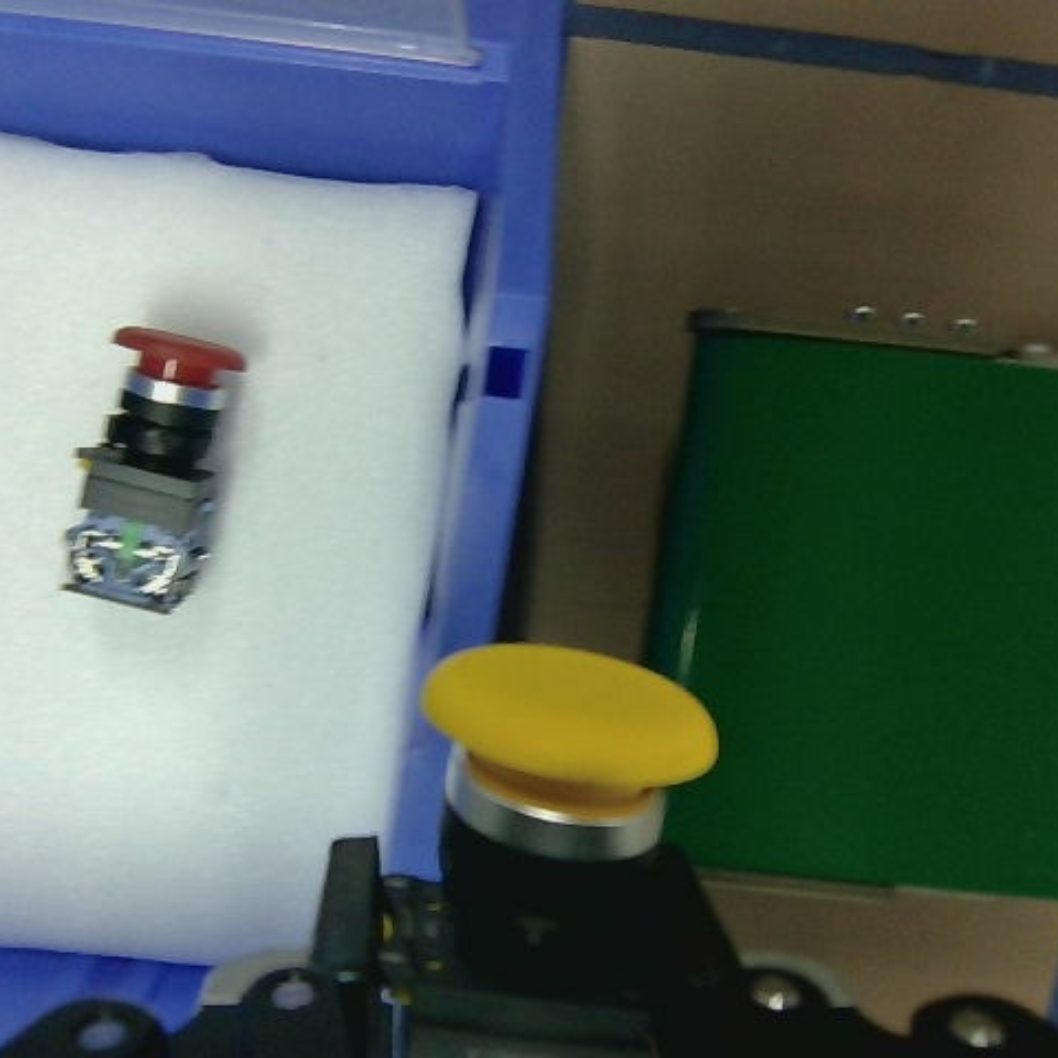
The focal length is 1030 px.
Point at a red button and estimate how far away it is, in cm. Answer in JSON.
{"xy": [153, 474], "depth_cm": 29.6}
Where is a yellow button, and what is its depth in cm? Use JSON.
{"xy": [569, 719], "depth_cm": 14.1}
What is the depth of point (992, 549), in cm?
30.2
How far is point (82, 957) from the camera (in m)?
0.34
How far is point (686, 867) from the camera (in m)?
0.14
